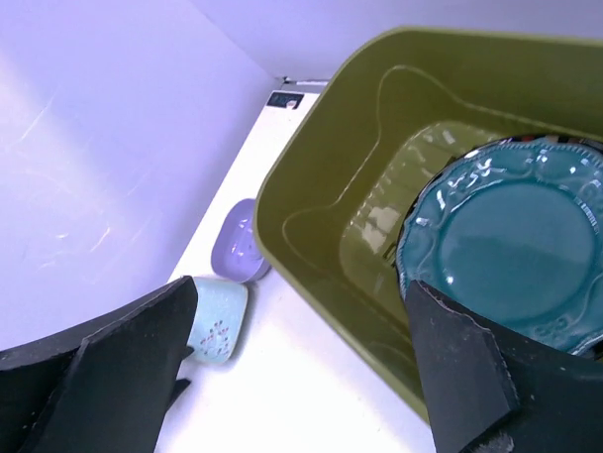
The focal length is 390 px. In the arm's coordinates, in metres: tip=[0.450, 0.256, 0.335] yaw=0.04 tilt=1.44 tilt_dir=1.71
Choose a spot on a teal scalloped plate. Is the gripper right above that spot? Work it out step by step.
Teal scalloped plate: pixel (520, 232)
Where the gripper would land: (509, 391)
Gap right in the image ≈ 0.054 m
Gap up in the image ≈ 0.122 m
Image right, in the arm's axes = (cos(yaw), sin(yaw)) = (cos(0.04), sin(0.04)) = (0.999, 0.040)
Image up, in the arm's axes = (-sin(yaw), cos(yaw)) = (-0.040, 0.999)
Move = gap right × image right + gap up × image up = 0.054 × (0.999, 0.040) + 0.122 × (-0.040, 0.999) = (0.049, 0.124) m
New position = tip + move = (0.450, 0.256) + (0.049, 0.124) = (0.499, 0.380) m
Length of the move = √(0.049² + 0.124²) = 0.133 m
Lined up (within 0.02 m)? 0.133 ≥ 0.02, so no
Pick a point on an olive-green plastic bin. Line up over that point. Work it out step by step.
Olive-green plastic bin: pixel (423, 95)
Where the gripper would land: (509, 391)
Gap right in the image ≈ -0.001 m
Gap up in the image ≈ 0.317 m
Image right, in the arm's axes = (cos(yaw), sin(yaw)) = (cos(0.04), sin(0.04)) = (0.999, 0.040)
Image up, in the arm's axes = (-sin(yaw), cos(yaw)) = (-0.040, 0.999)
Move = gap right × image right + gap up × image up = -0.001 × (0.999, 0.040) + 0.317 × (-0.040, 0.999) = (-0.014, 0.317) m
New position = tip + move = (0.450, 0.256) + (-0.014, 0.317) = (0.436, 0.573) m
Length of the move = √((-0.014)² + 0.317²) = 0.317 m
Lined up before moving (within 0.02 m)? 0.317 ≥ 0.02, so no
